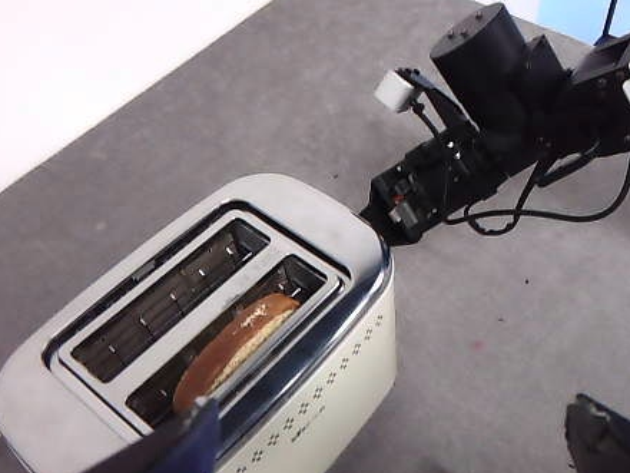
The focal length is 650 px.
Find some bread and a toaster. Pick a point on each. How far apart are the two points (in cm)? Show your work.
Bread: pixel (264, 316), depth ≈ 41.2 cm
Toaster: pixel (86, 387), depth ≈ 38.6 cm
Difference across the image ≈ 10.7 cm
Depth difference = 41.2 - 38.6 = 2.6 cm
Distance = √(difference across the image² + depth difference²) = √(10.7² + 2.6²) = 11.0 cm
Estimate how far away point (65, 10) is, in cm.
67.5
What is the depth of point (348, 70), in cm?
82.4
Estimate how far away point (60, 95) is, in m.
0.719
